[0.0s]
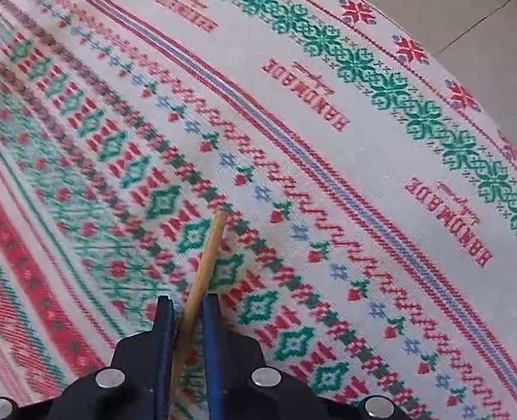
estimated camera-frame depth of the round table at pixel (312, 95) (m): 0.133
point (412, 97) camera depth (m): 0.126
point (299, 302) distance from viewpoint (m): 0.121
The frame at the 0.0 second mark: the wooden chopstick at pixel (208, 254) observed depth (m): 0.125
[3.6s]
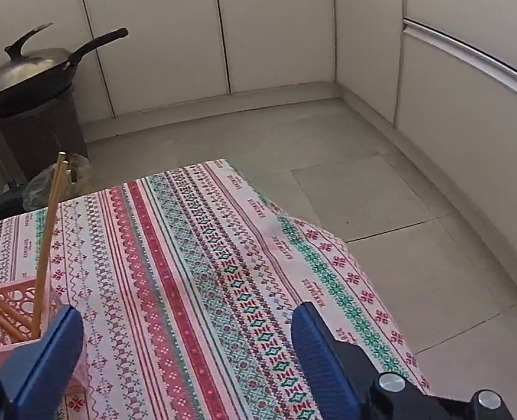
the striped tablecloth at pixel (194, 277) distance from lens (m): 0.381
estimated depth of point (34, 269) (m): 0.394
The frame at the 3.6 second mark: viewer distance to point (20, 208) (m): 0.781
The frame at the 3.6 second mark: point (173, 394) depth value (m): 0.288
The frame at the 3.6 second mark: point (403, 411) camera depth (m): 0.069
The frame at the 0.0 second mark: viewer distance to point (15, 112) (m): 0.152
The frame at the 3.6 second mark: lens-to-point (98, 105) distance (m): 1.087
